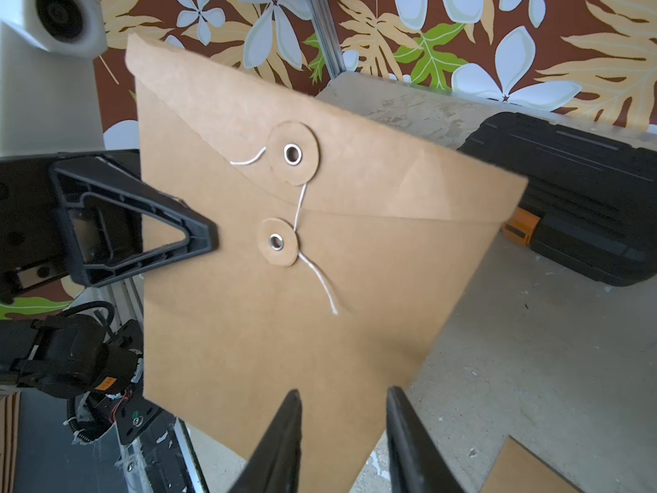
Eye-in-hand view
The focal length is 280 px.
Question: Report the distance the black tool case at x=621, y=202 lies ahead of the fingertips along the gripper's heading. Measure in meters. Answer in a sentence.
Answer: Only counting the approach direction, the black tool case at x=621, y=202 is forward of the fingertip plane by 0.22 meters.

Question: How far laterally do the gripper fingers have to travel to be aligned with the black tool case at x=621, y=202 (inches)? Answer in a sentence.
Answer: Taken left-right from the claw, the black tool case at x=621, y=202 is located 12 inches to the right.

